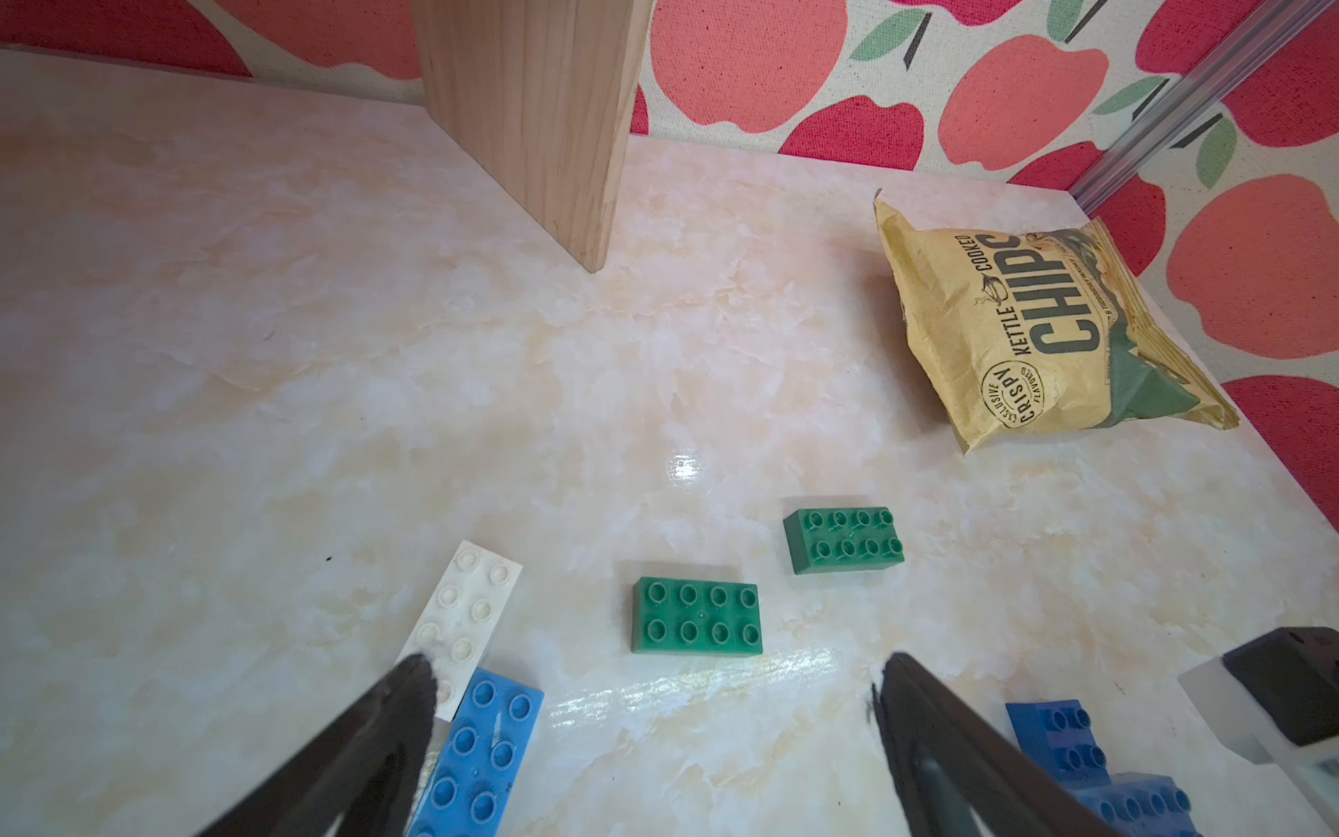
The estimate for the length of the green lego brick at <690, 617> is 6.5 centimetres.
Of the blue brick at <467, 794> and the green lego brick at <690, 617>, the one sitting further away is the green lego brick.
